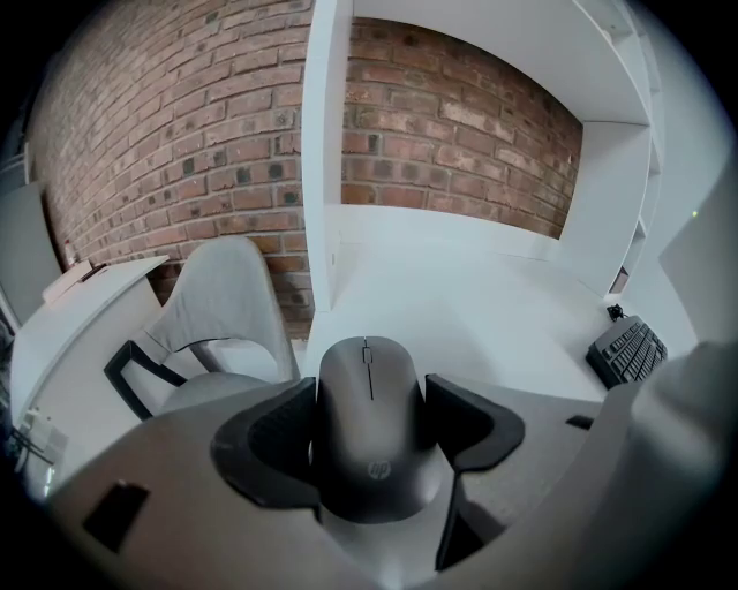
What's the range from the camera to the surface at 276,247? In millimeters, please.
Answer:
around 429mm
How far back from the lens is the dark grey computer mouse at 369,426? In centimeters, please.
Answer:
around 7.0cm
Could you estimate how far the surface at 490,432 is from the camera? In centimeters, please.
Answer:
around 4.3cm
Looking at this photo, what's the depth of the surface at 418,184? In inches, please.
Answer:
around 14.9in
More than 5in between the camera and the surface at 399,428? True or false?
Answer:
false
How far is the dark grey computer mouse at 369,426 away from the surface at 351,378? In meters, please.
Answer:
around 0.028m
